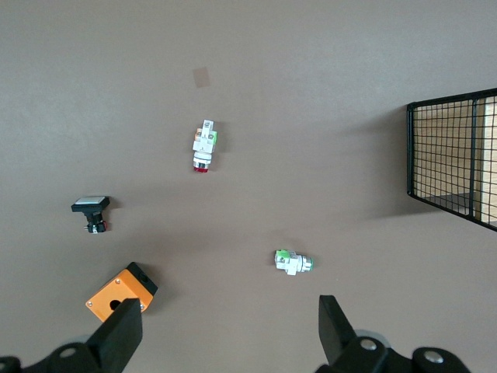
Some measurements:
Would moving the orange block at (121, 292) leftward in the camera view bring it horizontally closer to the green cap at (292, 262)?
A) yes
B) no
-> B
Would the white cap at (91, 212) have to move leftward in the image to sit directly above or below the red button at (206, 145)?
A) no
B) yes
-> A
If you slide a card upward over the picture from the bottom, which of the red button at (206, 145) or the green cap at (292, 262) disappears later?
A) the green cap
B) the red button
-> B
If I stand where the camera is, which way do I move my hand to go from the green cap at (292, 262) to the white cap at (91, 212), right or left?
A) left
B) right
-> A
